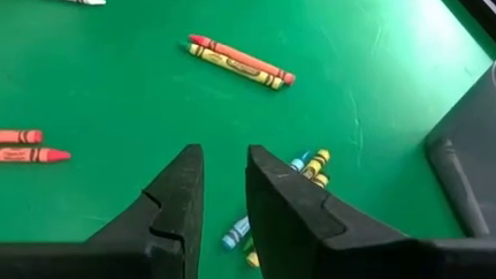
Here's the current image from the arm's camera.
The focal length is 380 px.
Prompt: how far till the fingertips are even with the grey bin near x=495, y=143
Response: 95mm

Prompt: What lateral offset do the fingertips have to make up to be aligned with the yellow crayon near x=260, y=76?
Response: right 40mm

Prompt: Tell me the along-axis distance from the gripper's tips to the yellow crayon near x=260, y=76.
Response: 185mm

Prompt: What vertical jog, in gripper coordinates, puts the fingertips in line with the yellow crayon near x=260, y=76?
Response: down 29mm

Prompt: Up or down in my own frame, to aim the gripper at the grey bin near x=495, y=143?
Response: down

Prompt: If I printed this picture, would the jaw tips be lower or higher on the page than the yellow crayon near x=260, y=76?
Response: lower

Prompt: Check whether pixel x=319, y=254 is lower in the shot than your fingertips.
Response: yes

